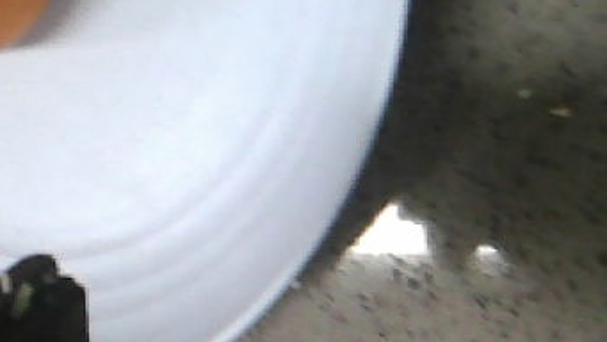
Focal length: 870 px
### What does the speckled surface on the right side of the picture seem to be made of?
It seems to be made of polished stone, such as granite.

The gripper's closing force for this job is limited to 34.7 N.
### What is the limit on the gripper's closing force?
34.7 N

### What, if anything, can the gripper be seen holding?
The gripper can't be seen holding anything.

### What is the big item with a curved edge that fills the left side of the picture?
It looks like a white plate with a ridged rim.

### Measure how far the plate at (210, 75) is from the gripper's fingertips. Answer in mm.
About 114 mm.

